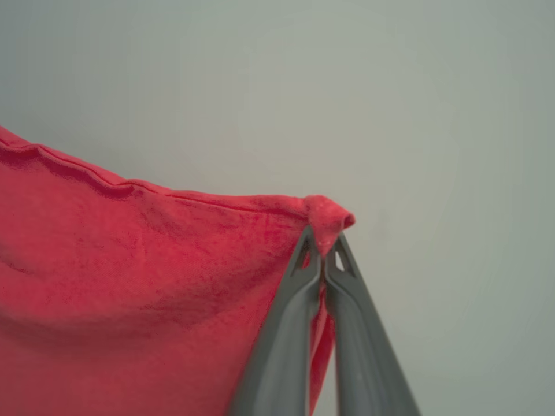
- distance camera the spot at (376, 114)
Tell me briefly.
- 29.1 cm from the camera.
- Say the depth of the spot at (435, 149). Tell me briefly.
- That's 27.9 cm.
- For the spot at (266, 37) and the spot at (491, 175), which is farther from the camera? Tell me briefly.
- The more distant is the spot at (266, 37).
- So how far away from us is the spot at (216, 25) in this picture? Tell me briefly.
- Around 32.0 cm.
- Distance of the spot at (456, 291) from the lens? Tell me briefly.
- Around 28.3 cm.
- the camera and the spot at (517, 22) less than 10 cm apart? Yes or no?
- No
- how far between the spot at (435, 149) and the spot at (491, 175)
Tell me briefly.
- Close to 6.1 cm.
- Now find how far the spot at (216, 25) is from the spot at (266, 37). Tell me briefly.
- My estimate is 5.9 cm.
